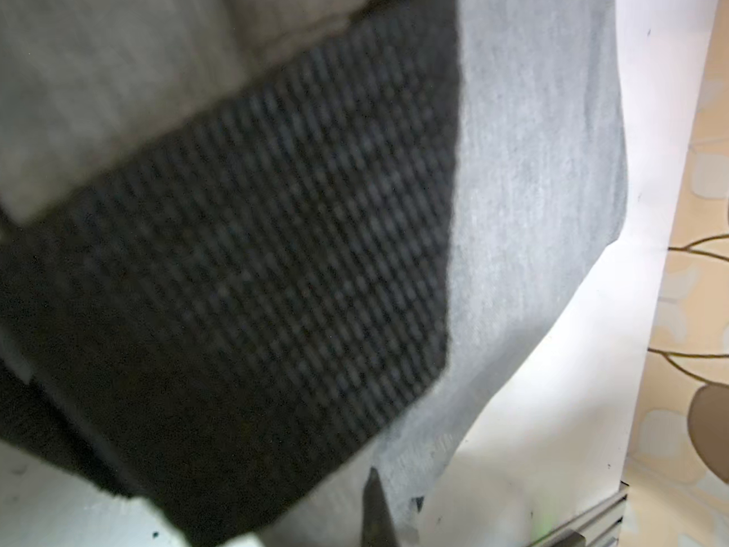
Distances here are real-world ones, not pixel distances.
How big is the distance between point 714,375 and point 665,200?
0.759ft

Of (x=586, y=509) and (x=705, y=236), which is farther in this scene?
(x=705, y=236)

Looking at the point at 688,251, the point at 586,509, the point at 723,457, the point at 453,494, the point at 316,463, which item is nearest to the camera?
the point at 316,463

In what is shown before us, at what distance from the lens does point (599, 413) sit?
418 millimetres

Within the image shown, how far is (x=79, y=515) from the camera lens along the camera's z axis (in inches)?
3.82

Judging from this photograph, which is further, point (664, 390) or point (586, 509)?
point (664, 390)

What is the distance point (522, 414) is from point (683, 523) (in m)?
0.435

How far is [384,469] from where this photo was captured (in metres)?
0.149

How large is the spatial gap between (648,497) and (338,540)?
667 millimetres

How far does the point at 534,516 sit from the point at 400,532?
0.198 meters

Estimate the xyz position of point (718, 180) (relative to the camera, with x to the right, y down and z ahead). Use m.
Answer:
(0.492, -0.121, 0.558)

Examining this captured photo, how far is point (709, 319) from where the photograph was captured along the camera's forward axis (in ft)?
1.764

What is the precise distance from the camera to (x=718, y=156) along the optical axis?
56.3 centimetres

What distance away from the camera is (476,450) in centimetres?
24.0

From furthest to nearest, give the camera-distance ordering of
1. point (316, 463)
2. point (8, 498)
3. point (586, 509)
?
point (586, 509), point (8, 498), point (316, 463)

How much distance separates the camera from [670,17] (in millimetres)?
405

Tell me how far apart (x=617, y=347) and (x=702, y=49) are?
393mm

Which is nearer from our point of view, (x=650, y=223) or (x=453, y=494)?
(x=453, y=494)

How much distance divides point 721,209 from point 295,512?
2.329 feet

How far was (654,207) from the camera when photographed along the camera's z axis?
1.491ft

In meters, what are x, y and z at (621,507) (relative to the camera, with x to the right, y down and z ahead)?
(0.350, 0.301, 0.538)

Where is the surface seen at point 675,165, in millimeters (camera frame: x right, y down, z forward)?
(392, -127, 502)

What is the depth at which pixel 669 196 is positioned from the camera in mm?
493
